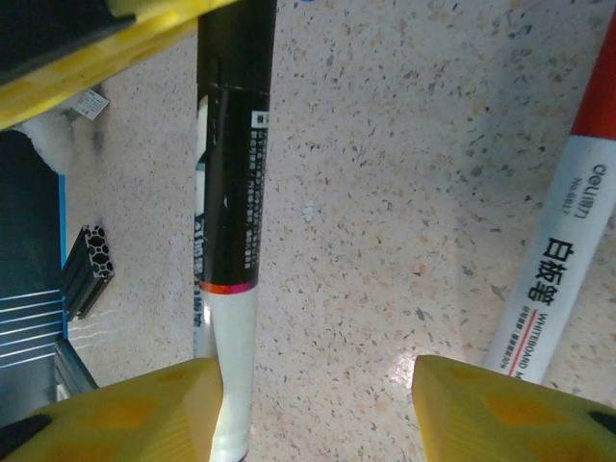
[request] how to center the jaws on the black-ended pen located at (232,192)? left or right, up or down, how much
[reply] Left 1.7 centimeters / up 4.5 centimeters.
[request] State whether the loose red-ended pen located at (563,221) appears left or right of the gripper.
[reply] Right.
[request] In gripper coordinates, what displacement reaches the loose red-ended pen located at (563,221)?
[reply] Right 6.7 centimeters / up 3.1 centimeters / forward 2.4 centimeters.
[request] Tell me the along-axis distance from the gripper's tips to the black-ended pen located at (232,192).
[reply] Roughly 0.6 centimeters.
